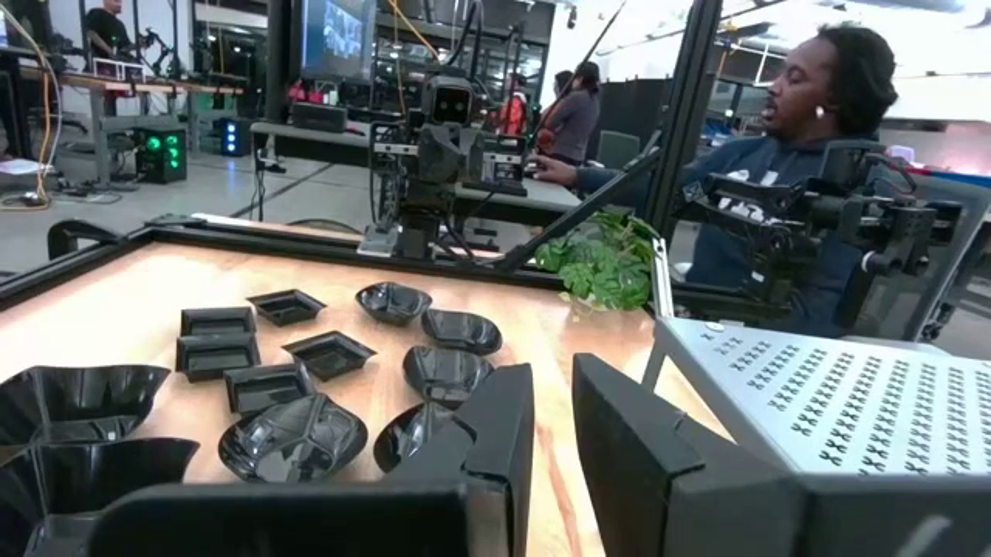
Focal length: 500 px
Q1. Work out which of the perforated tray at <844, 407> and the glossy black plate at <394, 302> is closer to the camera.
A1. perforated tray

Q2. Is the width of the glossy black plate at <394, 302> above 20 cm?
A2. no

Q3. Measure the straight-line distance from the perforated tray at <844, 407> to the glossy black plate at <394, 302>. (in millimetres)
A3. 466

